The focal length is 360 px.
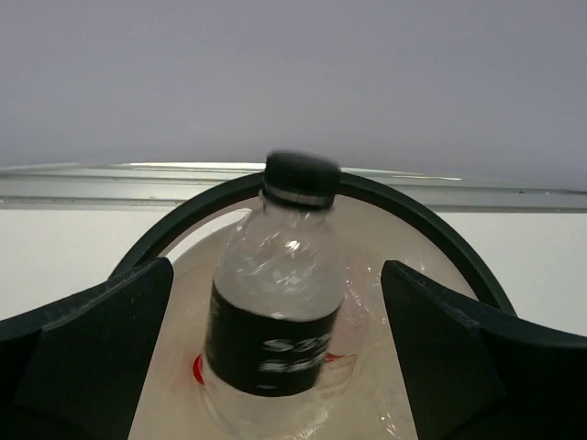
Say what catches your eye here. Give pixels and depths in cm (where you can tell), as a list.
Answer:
- black-capped bottle [281,302]
- red cap [197,369]
- bin [416,215]: 16.9 cm

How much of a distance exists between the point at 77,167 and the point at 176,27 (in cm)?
23.5

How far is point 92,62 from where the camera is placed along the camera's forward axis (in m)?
0.281

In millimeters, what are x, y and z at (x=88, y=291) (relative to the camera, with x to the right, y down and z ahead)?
(-59, 19, 104)

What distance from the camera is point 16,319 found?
85 mm

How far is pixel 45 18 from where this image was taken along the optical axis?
24.4 centimetres

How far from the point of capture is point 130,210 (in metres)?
0.405

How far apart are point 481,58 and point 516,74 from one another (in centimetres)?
4.6

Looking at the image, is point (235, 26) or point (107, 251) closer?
point (235, 26)

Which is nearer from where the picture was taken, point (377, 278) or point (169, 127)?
point (377, 278)

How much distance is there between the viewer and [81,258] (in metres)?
0.379

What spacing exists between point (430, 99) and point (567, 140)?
0.201 m

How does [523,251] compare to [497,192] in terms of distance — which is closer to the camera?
[523,251]

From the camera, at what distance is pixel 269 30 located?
0.847ft

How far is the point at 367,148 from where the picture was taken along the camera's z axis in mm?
410

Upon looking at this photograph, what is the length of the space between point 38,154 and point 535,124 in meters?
0.533

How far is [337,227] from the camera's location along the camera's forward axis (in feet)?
0.614

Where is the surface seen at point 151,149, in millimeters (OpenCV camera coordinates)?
(-153, -84, 395)
